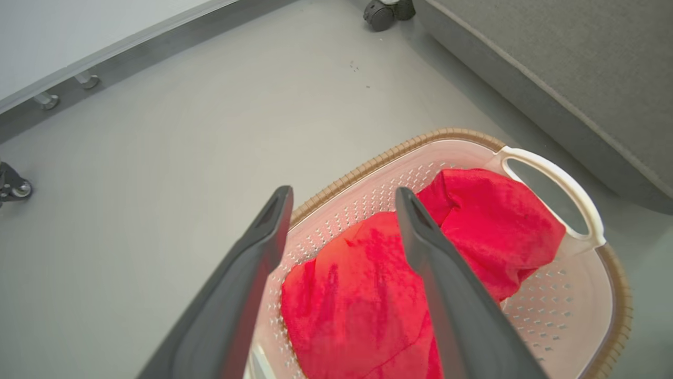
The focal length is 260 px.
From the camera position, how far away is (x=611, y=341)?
0.18 metres

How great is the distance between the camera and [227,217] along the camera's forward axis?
0.39 meters

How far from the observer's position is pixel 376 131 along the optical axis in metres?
0.44

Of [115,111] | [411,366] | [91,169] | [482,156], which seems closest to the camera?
[411,366]

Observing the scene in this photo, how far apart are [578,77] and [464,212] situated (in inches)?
8.33

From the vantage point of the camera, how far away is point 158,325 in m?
0.33

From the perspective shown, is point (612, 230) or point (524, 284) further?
point (612, 230)

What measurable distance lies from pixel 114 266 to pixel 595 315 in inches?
22.32

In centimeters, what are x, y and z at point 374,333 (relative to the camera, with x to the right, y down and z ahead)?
(3.5, 14.4, 23.8)

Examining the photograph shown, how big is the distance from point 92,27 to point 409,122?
1.847 ft

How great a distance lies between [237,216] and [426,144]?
0.29 m

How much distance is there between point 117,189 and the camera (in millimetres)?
411

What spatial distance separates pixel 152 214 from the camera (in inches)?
15.44

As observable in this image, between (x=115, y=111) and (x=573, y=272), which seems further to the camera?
(x=115, y=111)

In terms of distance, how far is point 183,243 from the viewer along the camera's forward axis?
1.223ft

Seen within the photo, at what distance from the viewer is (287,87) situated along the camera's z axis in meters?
0.48

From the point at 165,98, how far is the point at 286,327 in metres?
0.48

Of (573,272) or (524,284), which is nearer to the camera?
(573,272)

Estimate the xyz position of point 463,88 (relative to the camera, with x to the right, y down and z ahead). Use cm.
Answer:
(23.3, -17.1, 46.9)

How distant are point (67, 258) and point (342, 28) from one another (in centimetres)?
64.2

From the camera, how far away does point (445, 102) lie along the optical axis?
1.505 ft

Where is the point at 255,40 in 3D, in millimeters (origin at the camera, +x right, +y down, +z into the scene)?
(-174, -301, 543)

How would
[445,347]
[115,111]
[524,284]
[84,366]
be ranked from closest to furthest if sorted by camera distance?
1. [445,347]
2. [524,284]
3. [84,366]
4. [115,111]
